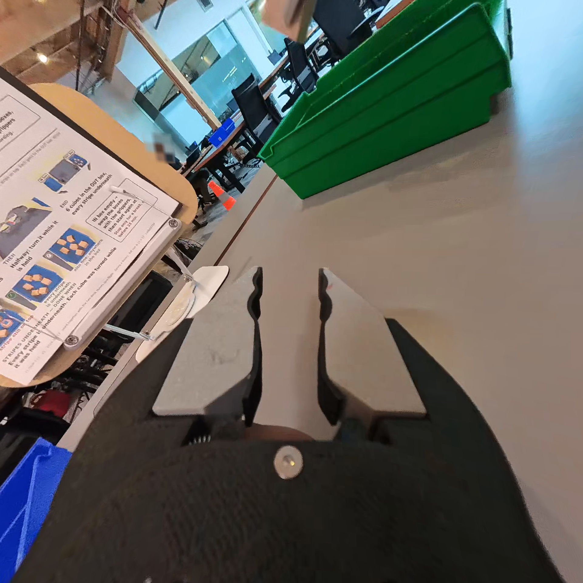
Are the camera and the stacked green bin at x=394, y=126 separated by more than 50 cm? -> No
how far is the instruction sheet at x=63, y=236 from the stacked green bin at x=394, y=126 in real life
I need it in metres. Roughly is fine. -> Around 0.42 m
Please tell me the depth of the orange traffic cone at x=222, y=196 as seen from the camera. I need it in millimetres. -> Around 1887 mm
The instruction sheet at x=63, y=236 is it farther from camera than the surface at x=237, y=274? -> No
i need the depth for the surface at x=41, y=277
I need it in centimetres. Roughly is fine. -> Around 29 cm
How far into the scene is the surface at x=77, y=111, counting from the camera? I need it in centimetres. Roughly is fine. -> Around 32 cm
